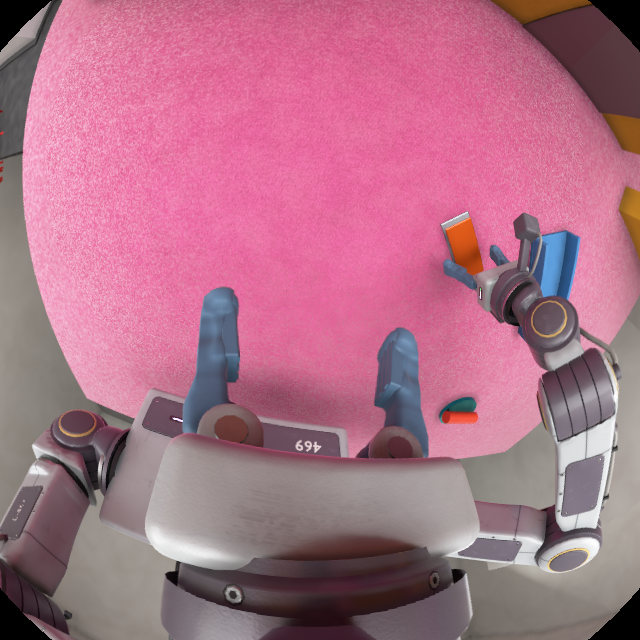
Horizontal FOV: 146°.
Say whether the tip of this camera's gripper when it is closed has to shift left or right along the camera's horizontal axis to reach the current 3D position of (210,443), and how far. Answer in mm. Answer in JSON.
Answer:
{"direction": "left", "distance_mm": 18}

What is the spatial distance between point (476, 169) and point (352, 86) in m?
0.21

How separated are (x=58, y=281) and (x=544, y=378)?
0.84 meters

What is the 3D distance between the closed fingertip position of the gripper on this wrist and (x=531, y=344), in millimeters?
210

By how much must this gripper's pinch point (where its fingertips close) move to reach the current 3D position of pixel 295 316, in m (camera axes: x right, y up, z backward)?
(-0.039, 0.009, -0.308)

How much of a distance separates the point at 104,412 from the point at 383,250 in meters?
3.36

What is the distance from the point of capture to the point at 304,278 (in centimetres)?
38.9

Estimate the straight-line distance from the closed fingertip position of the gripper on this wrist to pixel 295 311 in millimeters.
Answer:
305

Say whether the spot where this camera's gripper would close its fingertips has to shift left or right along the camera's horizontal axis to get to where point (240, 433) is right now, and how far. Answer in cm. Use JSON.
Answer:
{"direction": "left", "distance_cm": 1.7}

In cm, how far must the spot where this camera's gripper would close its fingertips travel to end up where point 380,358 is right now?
3.8

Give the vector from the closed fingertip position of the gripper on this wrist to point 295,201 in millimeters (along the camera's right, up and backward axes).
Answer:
(-30, 165, -196)

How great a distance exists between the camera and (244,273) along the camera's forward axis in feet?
1.25

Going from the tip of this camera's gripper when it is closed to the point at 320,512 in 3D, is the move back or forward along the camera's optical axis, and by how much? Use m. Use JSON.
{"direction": "back", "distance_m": 0.087}

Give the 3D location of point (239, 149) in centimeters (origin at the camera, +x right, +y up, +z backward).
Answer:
(-10.8, 22.8, -27.1)

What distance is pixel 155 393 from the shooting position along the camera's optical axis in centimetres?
28.7

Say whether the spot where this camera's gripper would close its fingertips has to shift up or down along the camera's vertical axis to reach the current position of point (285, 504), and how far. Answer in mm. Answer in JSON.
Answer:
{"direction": "down", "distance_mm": 30}

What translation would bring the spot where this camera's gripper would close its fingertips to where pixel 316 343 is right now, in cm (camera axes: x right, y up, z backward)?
(-0.3, -4.1, -34.4)

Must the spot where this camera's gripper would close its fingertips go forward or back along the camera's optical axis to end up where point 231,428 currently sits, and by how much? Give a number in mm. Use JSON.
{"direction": "back", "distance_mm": 64}

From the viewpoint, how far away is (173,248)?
13.69 inches

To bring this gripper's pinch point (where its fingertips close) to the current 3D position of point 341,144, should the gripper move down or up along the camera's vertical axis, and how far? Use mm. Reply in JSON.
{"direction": "up", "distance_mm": 232}
